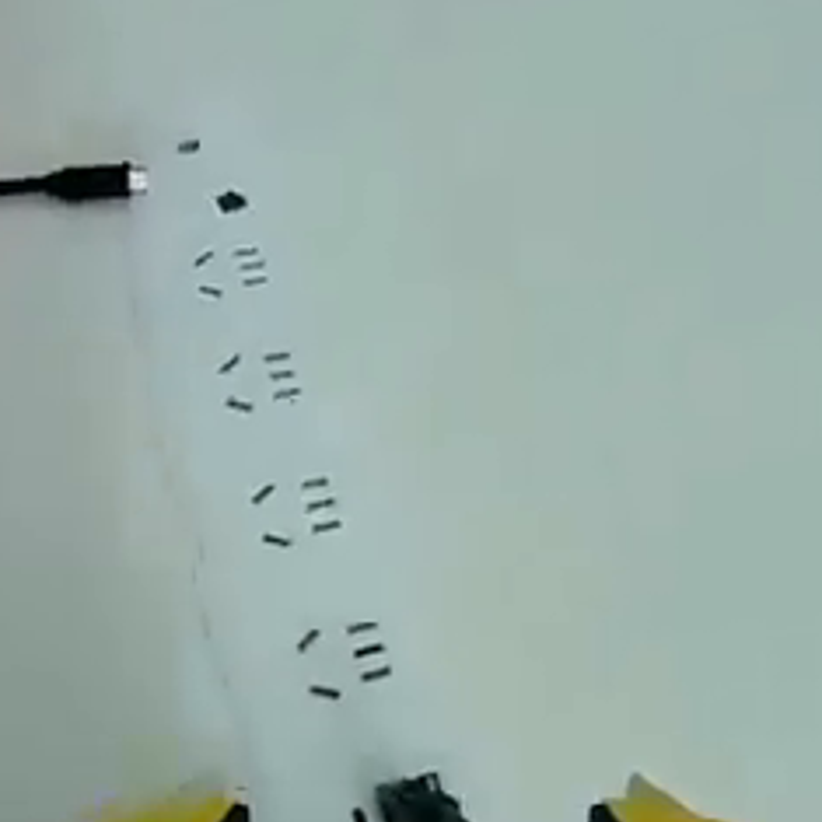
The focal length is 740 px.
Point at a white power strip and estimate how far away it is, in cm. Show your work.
Location: (299, 599)
Endpoints: (196, 576), (367, 538)
Span in pixels = √((367 − 196)² + (576 − 538)²) = 175 px
Actual span ≈ 4.6 cm
Distance from the camera = focal length × actual span ÷ span in pixels = 740 × 4.6 ÷ 175 = 19.5 cm
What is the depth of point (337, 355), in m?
0.22
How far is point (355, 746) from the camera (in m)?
0.17
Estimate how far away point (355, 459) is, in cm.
20.7
